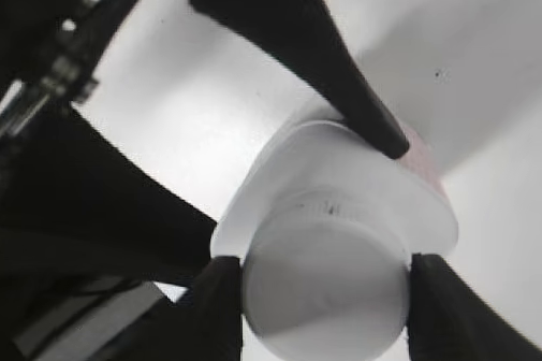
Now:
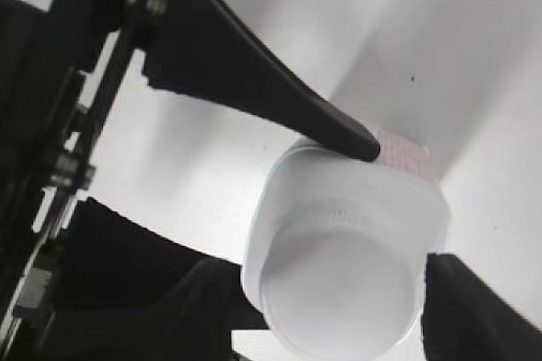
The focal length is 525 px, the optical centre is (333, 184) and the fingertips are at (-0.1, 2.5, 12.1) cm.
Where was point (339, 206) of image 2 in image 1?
[350, 199]
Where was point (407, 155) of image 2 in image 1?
[424, 158]
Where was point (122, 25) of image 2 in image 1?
out of view
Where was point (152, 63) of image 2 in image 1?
out of view
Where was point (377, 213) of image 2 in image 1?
[388, 215]
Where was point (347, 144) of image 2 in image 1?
[374, 135]
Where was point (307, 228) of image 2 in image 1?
[309, 215]
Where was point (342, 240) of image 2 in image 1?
[344, 236]
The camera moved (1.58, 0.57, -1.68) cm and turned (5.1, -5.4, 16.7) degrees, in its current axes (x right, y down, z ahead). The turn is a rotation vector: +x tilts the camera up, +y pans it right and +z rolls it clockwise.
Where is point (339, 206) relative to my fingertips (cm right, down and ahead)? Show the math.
Same point in image 1: (350, 199)
Lens distortion: small
With the camera's turn undone = (350, 199) rotated by (-5.1, 5.4, -16.7) degrees = (410, 233)
Shift in x = 410 - 339 = 71 px
Pixels from centre = 410 - 333 = 77 px
Depth = (focal length * move right - pixels from centre * move ahead) / shift = (525 * 1.58 - 77 * (-1.68)) / 71 = (829.5 - (-129.36)) / 71 = 958.86 / 71 = 13.5 cm
Right of the camera = (x - centre x) * depth / focal length = (339 - 333) * 13.5 / 525 = 0.2 cm
Down from the camera = (y - centre y) * depth / focal length = (206 - 184) * 13.5 / 525 = 0.6 cm
Offset = (right, down, depth) - fingertips = (0.2, 0.6, 13.5) - (-0.1, 2.5, 12.1) = (0.3, -1.9, 1.4) cm
If I closed now, would that point be between the fingertips? no
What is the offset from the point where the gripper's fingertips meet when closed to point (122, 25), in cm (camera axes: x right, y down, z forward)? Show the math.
Same point in image 1: out of view, so can't triangulate
Estimated depth ~ 12.3 cm
Right of the camera = (x - centre x) * depth / focal length = (122 - 333) * 12.3 / 525 = -4.9 cm
Down from the camera = (y - centre y) * depth / focal length = (25 - 184) * 12.3 / 525 = -3.7 cm
Offset = (right, down, depth) - fingertips = (-4.9, -3.7, 12.3) - (-0.1, 2.5, 12.1) = (-4.8, -6.2, 0.2) cm
If I closed now, would that point be between the fingertips? no
